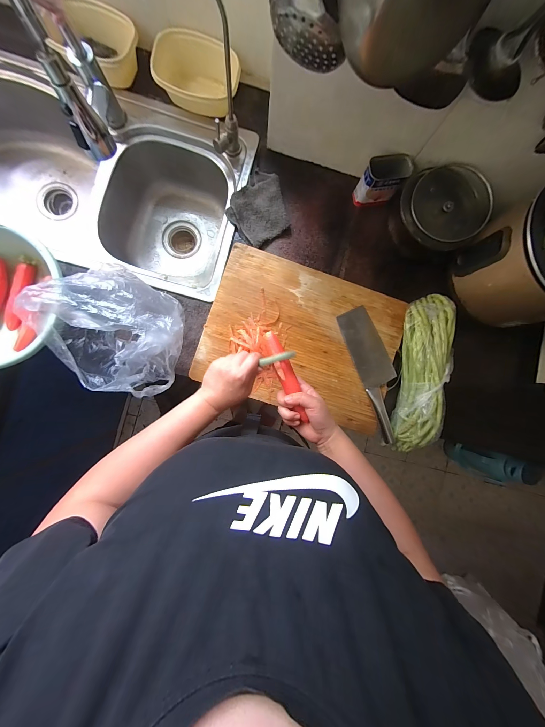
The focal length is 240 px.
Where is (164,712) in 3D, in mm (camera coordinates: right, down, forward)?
(-56, 180, 126)

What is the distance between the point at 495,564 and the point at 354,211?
6.716 feet

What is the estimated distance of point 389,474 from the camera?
1.363 meters

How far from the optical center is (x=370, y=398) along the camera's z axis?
0.558 metres

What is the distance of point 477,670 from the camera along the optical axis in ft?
0.542

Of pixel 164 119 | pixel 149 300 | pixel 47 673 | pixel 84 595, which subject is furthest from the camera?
pixel 164 119

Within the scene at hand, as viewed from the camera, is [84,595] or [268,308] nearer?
[84,595]

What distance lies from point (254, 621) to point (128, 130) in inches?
34.96

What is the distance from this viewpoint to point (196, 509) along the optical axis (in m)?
0.211

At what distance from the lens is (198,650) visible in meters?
0.146

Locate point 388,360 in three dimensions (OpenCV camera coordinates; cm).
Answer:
(27.0, -0.6, 57.0)

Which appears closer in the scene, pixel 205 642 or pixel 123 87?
pixel 205 642

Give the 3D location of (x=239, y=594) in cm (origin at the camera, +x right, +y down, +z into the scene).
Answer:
(-2.3, 16.0, 16.9)

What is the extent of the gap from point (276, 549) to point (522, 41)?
631 millimetres

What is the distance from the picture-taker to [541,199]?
41.5 cm

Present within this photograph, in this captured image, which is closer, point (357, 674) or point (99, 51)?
point (357, 674)

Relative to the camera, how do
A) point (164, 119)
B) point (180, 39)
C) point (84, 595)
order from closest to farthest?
1. point (84, 595)
2. point (180, 39)
3. point (164, 119)

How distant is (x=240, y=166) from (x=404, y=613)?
0.797 meters

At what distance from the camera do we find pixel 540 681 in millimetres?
671

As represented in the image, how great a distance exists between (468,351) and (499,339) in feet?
0.487

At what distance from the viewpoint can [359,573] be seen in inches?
7.47

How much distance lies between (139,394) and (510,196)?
881mm

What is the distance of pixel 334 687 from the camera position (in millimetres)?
142
